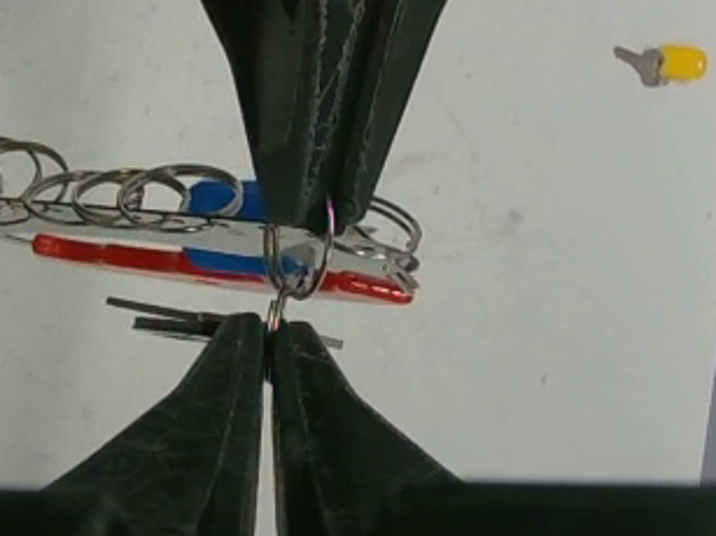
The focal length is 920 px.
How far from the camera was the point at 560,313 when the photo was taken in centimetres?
58.8

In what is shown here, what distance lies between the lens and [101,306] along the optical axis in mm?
378

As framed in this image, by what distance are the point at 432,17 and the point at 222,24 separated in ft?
0.125

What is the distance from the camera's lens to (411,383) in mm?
502

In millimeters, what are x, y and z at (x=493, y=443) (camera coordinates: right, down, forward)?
(78, 102, 550)

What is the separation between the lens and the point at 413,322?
50.1 cm

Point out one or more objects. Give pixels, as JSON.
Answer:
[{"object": "keyring", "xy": [311, 259]}]

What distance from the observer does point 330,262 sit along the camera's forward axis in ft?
0.506

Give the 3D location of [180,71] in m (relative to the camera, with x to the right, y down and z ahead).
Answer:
(-0.078, -0.087, 0.397)

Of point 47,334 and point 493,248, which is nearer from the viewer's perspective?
point 47,334

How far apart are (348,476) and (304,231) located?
0.218ft

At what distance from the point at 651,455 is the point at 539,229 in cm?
20.3

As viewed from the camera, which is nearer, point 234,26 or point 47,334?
point 234,26

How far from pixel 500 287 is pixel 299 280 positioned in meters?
0.404

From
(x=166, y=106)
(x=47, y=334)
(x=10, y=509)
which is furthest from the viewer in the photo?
(x=166, y=106)

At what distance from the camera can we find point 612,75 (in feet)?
2.012

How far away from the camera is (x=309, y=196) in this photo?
0.458 ft

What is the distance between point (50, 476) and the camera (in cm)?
36.7
